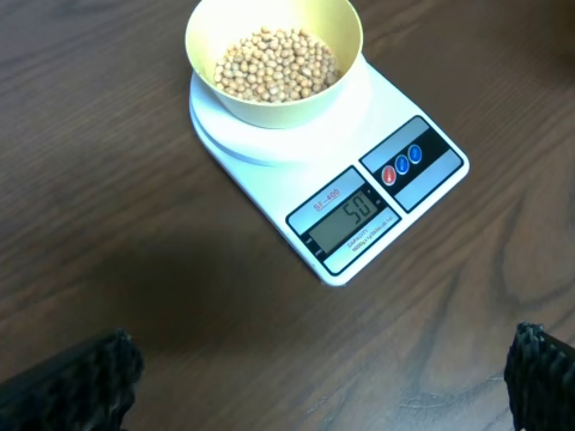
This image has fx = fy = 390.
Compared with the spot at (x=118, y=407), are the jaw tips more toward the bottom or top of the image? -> Top.
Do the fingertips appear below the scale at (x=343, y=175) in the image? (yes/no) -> Yes.
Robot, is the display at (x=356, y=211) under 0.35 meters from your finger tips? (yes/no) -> Yes.
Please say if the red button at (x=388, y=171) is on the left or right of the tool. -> Right.
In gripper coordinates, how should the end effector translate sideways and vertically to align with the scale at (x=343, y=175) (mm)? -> 12 millimeters to the right and 28 millimeters down.
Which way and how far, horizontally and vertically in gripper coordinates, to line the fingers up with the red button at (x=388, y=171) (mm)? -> 47 millimeters to the right and 27 millimeters down.
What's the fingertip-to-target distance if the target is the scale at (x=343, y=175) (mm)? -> 204 millimeters.
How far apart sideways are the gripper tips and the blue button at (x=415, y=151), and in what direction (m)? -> 0.069 meters to the right.
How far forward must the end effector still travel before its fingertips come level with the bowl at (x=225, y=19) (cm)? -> 24.5 centimeters.
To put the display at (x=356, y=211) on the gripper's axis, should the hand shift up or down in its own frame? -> Down.
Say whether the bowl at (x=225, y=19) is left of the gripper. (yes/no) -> Yes.
